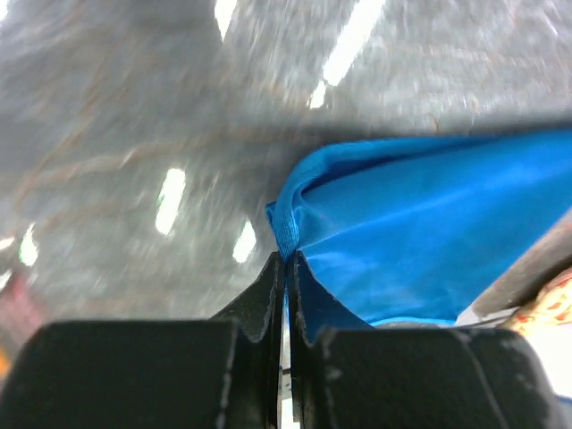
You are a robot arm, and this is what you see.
Give me the range from the camera to the surface at (194, 55). A rough figure will do. Its depth is about 10 cm.
What distance separates the surface at (324, 181) from the surface at (535, 143)? A rough figure will do. It's about 11 cm.
Depth reading at the surface at (277, 180)? A rough figure will do. 15 cm.
Between the surface at (535, 143) and the surface at (82, 134), which is at greater depth? The surface at (535, 143) lies farther out.
how far is it the surface at (194, 55) to the surface at (416, 151)
A rough figure will do. They're about 11 cm apart.
The surface at (324, 181) — depth? A rough figure will do. Its depth is about 16 cm.
